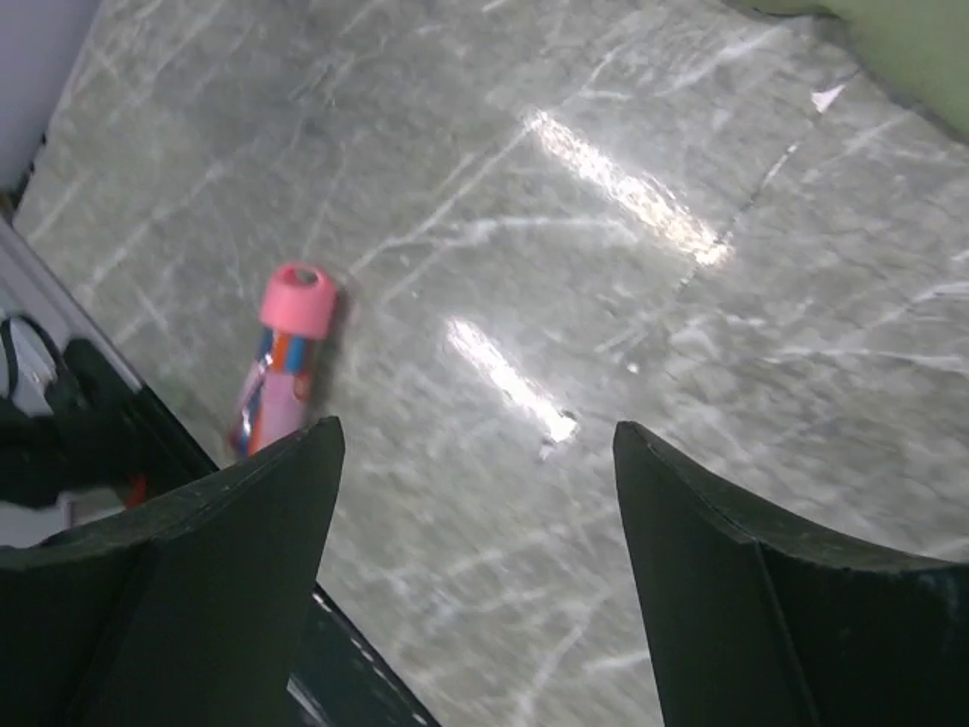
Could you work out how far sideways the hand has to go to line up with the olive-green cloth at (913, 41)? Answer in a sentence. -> My estimate is 18.3 centimeters right.
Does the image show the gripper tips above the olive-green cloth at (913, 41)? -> No.
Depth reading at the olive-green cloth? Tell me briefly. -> Estimated at 25.3 centimeters.
